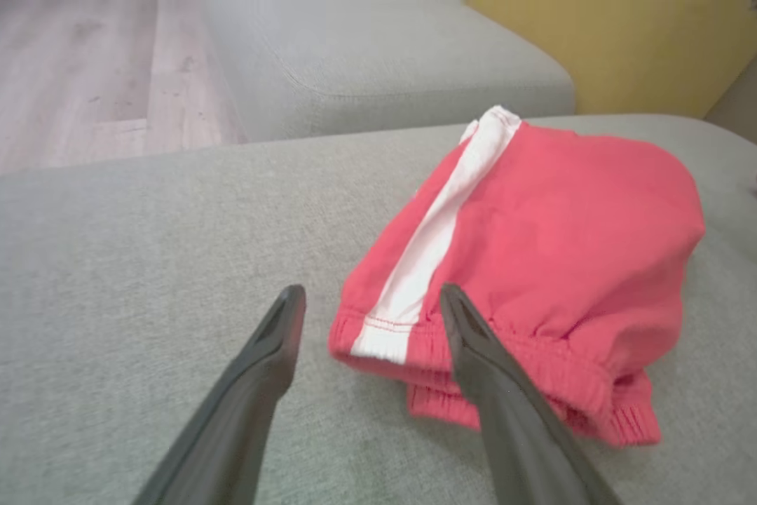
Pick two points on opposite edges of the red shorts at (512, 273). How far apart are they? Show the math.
Actual size ~ 14.8 cm
Opposite edges: (375, 242), (682, 313)
Size in the image = sqrt((682 - 375)**2 + (313 - 242)**2) = 315 px
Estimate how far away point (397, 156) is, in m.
0.287
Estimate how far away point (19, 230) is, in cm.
19.3
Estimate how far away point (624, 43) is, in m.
0.580
